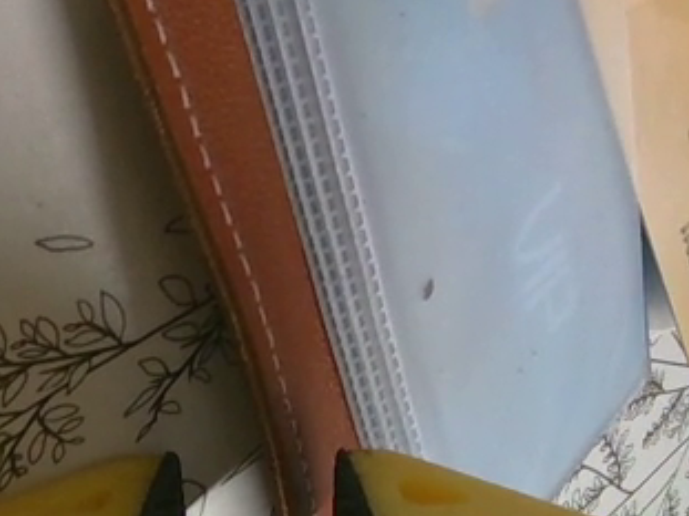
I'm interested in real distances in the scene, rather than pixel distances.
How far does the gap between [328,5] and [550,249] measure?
52 millimetres

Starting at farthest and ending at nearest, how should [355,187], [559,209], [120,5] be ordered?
[559,209] → [355,187] → [120,5]

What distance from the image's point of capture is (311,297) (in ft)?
0.293

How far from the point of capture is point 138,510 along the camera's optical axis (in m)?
0.077

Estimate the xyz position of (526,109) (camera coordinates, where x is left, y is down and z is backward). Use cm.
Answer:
(-2.2, -1.8, -10.5)

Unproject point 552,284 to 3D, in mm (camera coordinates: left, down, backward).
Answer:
(-27, 3, -120)

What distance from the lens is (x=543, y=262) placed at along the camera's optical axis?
4.59 inches

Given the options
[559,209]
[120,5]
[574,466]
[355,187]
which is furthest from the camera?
[574,466]

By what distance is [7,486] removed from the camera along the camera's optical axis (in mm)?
81

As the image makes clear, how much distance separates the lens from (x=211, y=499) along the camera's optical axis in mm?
102

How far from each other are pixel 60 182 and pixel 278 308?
2.5cm

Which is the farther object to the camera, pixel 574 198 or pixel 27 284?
pixel 574 198

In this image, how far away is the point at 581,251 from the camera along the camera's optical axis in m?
0.123

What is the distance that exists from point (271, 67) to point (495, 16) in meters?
0.032

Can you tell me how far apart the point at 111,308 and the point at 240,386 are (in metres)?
0.022

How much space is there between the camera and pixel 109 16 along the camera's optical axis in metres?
0.075

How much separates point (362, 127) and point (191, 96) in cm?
2.0

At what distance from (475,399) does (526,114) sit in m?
0.036

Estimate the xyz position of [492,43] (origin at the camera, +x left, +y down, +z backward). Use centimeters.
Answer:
(-1.7, -2.4, -9.8)

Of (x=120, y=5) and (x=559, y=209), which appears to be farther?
(x=559, y=209)

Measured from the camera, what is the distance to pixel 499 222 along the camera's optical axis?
0.107 metres

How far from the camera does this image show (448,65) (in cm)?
9.3

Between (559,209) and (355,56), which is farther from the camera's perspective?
(559,209)
